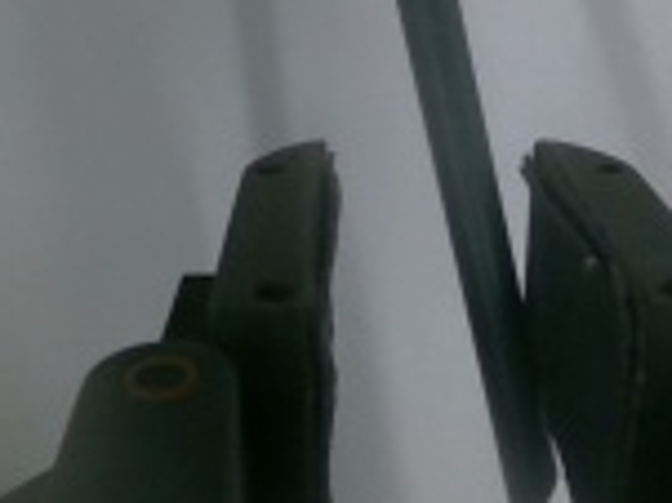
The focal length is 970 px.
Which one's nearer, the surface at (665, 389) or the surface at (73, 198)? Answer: the surface at (665, 389)
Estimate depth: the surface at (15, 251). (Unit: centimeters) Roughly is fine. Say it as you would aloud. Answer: nineteen centimetres
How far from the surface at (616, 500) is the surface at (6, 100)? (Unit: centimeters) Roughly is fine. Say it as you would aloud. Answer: fifteen centimetres
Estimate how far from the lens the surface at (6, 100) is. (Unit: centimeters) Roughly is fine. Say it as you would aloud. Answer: nineteen centimetres
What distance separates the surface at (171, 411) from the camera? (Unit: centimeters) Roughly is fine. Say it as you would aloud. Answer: seven centimetres
